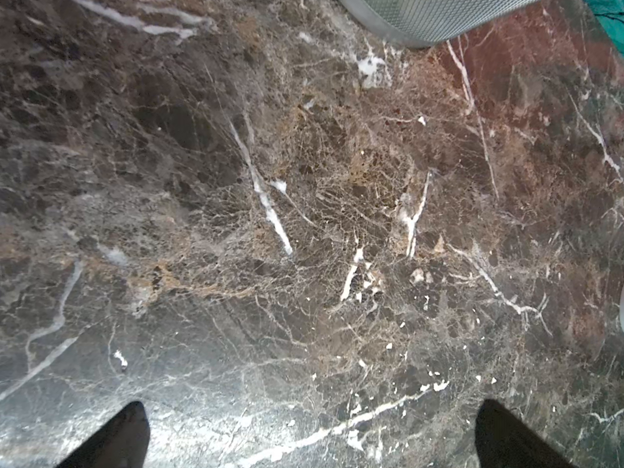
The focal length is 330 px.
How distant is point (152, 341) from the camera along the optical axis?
18.0 centimetres

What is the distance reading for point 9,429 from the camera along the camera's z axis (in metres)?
0.15

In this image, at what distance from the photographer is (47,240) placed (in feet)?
0.51

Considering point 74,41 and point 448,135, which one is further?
point 448,135

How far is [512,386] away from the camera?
0.37 metres

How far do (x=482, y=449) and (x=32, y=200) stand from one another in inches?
7.75

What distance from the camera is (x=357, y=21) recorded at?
240mm

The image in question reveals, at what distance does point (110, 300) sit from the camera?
16.9 centimetres

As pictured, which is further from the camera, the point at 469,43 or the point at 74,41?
the point at 469,43

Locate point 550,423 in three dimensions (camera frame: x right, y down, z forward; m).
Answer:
(0.297, 0.220, 0.422)

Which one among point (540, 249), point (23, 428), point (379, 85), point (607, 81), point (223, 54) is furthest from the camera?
point (607, 81)

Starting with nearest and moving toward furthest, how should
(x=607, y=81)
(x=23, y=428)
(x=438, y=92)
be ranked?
(x=23, y=428), (x=438, y=92), (x=607, y=81)

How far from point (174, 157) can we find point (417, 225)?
7.69 inches

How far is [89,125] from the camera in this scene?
0.16 metres

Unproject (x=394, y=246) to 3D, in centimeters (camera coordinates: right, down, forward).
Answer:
(6.6, 0.9, 26.9)

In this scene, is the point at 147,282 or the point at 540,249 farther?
the point at 540,249

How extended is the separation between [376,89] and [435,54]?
0.254ft

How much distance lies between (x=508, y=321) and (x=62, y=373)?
389mm

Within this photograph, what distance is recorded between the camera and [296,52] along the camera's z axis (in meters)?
0.22

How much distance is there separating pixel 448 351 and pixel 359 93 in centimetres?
22.7

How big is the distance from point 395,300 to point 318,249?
0.09 meters

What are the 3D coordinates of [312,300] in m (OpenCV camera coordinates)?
(0.000, 0.042, 0.232)

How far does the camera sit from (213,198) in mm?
193
